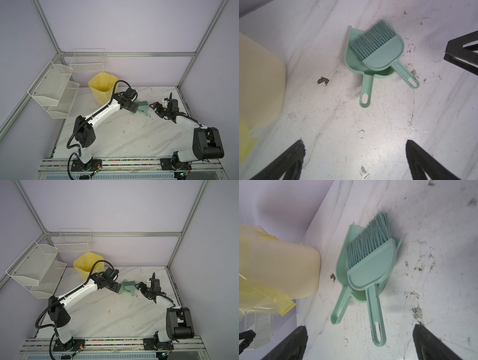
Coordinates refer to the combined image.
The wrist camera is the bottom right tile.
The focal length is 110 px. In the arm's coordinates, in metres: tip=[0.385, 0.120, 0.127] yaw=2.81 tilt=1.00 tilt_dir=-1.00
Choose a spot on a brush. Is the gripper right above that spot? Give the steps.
Brush: pixel (372, 266)
Where the gripper would land: (416, 307)
Gap right in the image ≈ -0.065 m
Gap up in the image ≈ 0.059 m
Image right, in the arm's axes = (cos(yaw), sin(yaw)) = (cos(2.81), sin(2.81)) = (-0.946, 0.326)
Image up, in the arm's axes = (-sin(yaw), cos(yaw)) = (-0.326, -0.946)
Move = gap right × image right + gap up × image up = -0.065 × (-0.946, 0.326) + 0.059 × (-0.326, -0.946) = (0.042, -0.077) m
New position = tip + move = (0.385, 0.120) + (0.042, -0.077) = (0.427, 0.043) m
Distance to move = √(0.042² + (-0.077)²) = 0.088 m
Lined up (within 0.02 m)? 0.088 ≥ 0.02, so no
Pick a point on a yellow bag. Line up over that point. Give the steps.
Yellow bag: pixel (261, 266)
Where the gripper would land: (416, 307)
Gap right in the image ≈ -0.332 m
Gap up in the image ≈ 0.069 m
Image right, in the arm's axes = (cos(yaw), sin(yaw)) = (cos(2.81), sin(2.81)) = (-0.946, 0.326)
Image up, in the arm's axes = (-sin(yaw), cos(yaw)) = (-0.326, -0.946)
Move = gap right × image right + gap up × image up = -0.332 × (-0.946, 0.326) + 0.069 × (-0.326, -0.946) = (0.292, -0.174) m
New position = tip + move = (0.385, 0.120) + (0.292, -0.174) = (0.677, -0.054) m
Distance to move = √(0.292² + (-0.174)²) = 0.340 m
Lined up already (within 0.02 m)? 0.340 ≥ 0.02, so no
